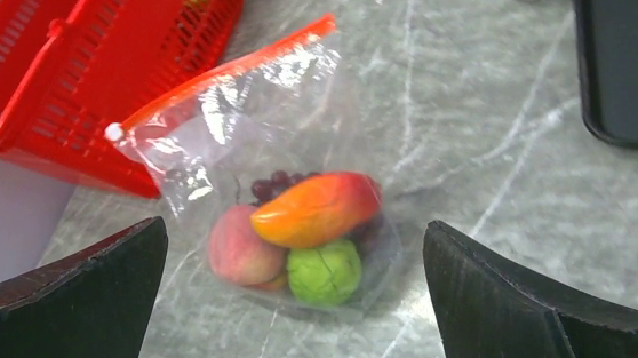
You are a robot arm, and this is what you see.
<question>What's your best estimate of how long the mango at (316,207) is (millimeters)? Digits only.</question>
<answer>113</answer>
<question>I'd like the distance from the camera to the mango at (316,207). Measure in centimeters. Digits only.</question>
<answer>37.1</answer>
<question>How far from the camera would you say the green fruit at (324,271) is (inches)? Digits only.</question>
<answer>15.3</answer>
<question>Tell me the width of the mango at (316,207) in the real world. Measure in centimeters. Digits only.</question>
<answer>5.6</answer>
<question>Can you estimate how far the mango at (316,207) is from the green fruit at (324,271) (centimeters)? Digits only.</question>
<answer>6.0</answer>
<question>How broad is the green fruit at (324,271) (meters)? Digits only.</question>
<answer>0.068</answer>
